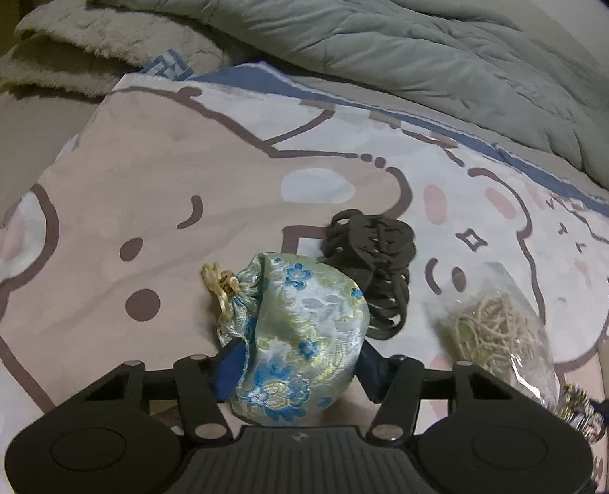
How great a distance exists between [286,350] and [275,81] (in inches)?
13.06

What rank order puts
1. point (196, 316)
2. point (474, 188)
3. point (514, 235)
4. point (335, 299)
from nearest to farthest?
1. point (335, 299)
2. point (196, 316)
3. point (514, 235)
4. point (474, 188)

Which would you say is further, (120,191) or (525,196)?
(525,196)

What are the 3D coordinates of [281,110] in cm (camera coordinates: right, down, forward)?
(-2.5, -15.2, 31.0)

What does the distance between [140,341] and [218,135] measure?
0.691 feet

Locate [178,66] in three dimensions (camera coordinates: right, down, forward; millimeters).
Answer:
(-170, -253, 332)

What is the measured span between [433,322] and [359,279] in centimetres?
7.4

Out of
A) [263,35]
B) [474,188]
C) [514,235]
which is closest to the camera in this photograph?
[514,235]

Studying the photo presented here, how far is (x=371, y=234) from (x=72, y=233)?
0.230 meters

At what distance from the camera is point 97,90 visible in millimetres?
327

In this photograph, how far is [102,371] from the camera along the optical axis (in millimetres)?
141

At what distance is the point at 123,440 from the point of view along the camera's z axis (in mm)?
47

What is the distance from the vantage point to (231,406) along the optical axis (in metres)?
0.137

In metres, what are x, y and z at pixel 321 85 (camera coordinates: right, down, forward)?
(0.028, -0.265, 0.438)

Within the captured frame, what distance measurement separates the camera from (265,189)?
0.254 metres

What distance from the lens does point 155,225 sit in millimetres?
214

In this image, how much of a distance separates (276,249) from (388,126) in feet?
0.695

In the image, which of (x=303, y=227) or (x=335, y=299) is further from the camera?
(x=303, y=227)

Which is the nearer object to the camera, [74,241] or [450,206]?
[74,241]

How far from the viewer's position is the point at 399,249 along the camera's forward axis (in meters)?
0.184

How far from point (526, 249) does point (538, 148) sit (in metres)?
0.424

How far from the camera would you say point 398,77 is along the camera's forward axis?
1.440 feet

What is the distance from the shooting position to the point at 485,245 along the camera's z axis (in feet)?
0.829
